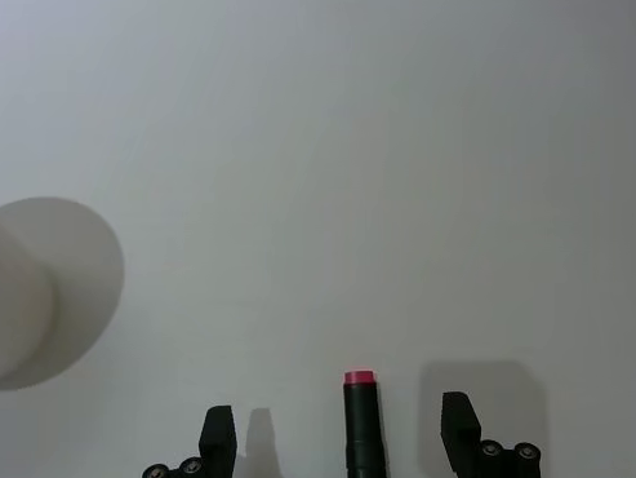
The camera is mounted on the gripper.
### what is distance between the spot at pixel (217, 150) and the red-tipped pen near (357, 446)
around 16.2 cm

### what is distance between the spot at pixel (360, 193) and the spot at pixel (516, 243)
around 8.0 cm

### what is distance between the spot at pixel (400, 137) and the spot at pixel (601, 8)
around 15.3 cm

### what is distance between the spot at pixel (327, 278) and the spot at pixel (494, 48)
around 16.9 cm

